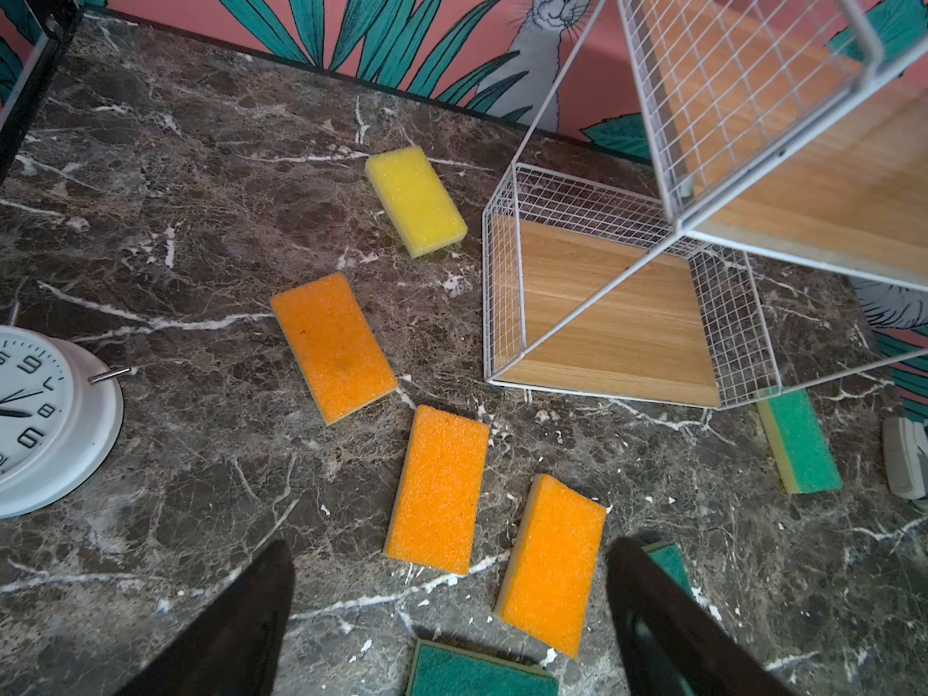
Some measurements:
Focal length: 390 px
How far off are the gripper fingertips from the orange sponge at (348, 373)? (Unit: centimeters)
about 26.0 cm

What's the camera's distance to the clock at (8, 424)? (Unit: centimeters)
about 24.2 cm

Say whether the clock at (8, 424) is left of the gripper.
yes

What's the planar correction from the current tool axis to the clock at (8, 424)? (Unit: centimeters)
left: 27.3 cm and down: 6.6 cm

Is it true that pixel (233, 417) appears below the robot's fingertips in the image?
no

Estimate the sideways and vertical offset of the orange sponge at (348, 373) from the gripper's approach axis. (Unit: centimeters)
left: 8.7 cm and down: 9.1 cm

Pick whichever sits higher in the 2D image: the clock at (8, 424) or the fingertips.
the clock at (8, 424)

